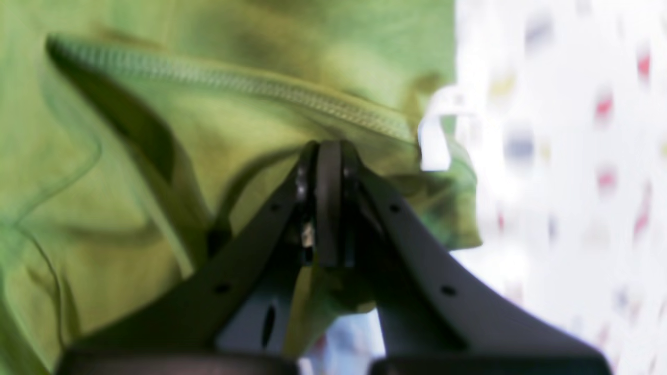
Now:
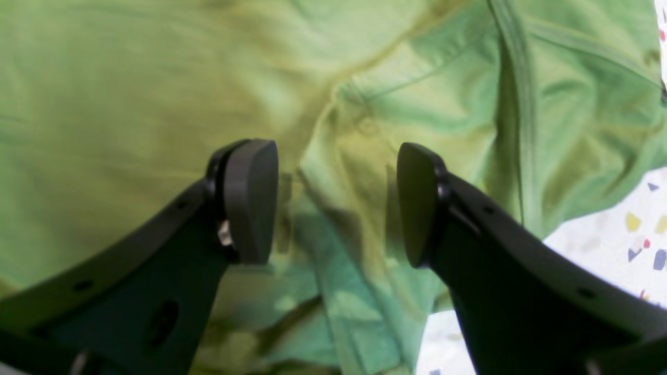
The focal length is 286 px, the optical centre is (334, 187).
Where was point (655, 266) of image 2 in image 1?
[509, 169]
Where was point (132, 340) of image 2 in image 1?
on the gripper
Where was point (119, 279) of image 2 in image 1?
on the gripper
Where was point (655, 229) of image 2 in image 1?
[489, 109]
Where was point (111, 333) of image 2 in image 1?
on the gripper
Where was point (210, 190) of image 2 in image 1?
on the gripper
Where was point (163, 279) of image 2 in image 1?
on the gripper
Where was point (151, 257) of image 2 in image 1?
on the gripper
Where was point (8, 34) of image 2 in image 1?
out of view
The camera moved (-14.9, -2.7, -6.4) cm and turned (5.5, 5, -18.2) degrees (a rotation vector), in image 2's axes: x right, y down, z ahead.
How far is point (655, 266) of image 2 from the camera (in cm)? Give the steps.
Same point in image 1: (509, 169)
Lens distortion: too large to triangulate
Estimated depth ≈ 17.6 cm
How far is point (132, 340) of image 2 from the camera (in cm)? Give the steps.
Same point in image 1: it moves with the camera, so can't triangulate
Estimated depth ≈ 5.8 cm
